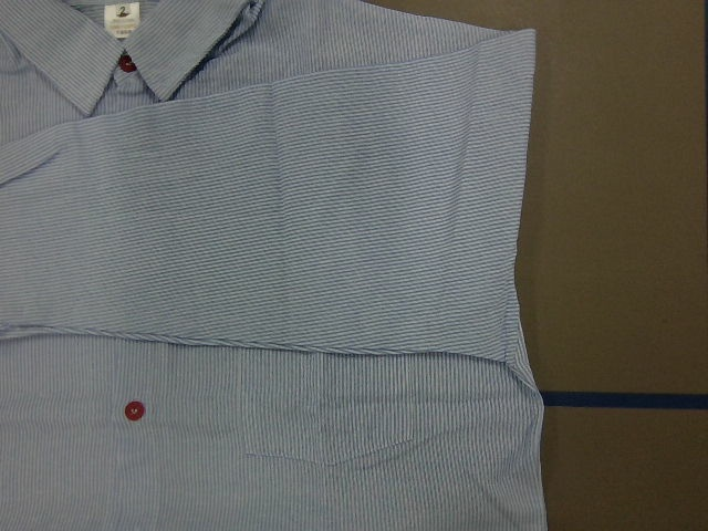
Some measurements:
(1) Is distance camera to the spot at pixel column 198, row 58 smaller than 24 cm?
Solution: no
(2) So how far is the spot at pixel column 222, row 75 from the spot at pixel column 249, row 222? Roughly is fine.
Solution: about 11 cm
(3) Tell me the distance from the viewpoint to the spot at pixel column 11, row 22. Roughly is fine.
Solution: about 36 cm
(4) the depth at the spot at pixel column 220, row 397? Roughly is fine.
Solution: about 34 cm
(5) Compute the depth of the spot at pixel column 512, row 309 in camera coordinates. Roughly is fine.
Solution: about 33 cm
